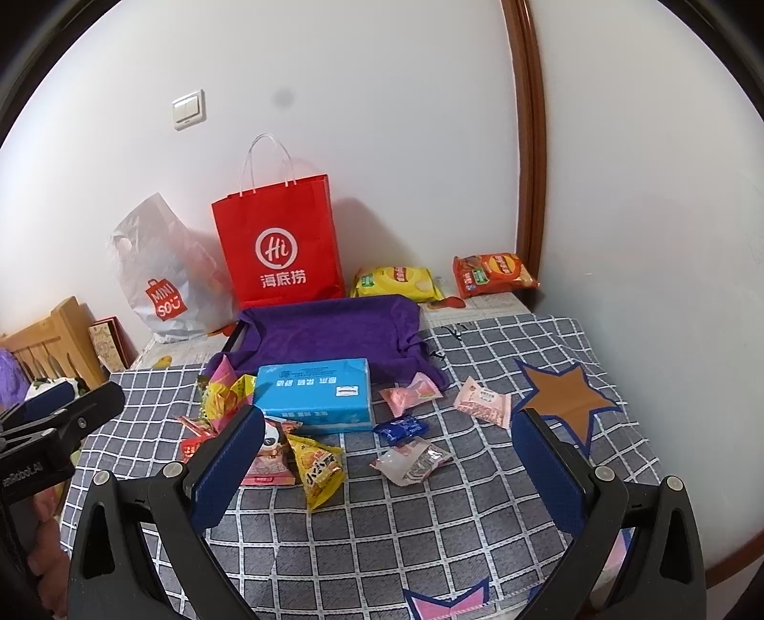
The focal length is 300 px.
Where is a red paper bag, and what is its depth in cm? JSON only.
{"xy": [277, 231], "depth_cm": 50.3}
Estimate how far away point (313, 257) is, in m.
0.538
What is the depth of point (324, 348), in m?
0.497
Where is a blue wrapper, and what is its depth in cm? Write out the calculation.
Location: (404, 427)
Edge pixels: (379, 435), (424, 422)
Apparent size = sqrt((424 - 379)^2 + (435 - 422)^2) = 47 px
Physical size: about 5.5 cm
Distance from the camera = focal length * physical size / apparent size = 300 * 5.5 / 47 = 35.1 cm
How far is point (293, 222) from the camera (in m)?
0.497
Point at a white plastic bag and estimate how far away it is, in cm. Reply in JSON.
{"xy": [176, 287], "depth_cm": 48.2}
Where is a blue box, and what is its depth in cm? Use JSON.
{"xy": [327, 395], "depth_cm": 33.5}
